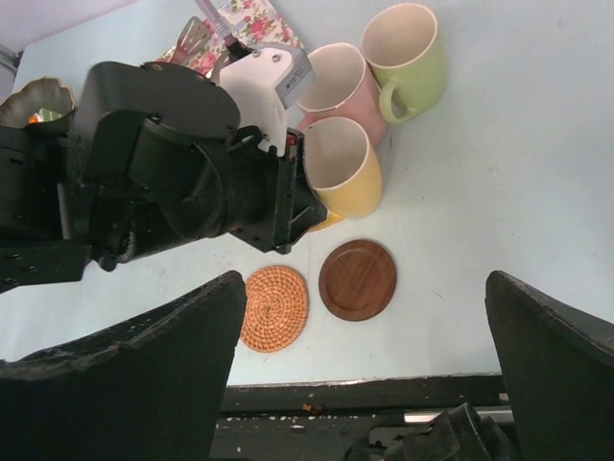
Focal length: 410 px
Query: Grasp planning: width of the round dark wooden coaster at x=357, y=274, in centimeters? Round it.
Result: 9
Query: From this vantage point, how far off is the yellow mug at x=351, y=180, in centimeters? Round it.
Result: 39
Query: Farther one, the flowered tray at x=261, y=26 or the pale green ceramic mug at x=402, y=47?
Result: flowered tray
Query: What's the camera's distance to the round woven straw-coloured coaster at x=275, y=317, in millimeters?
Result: 472
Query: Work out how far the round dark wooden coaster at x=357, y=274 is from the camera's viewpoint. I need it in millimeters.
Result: 455
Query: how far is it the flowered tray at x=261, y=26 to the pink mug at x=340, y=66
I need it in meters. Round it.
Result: 0.28
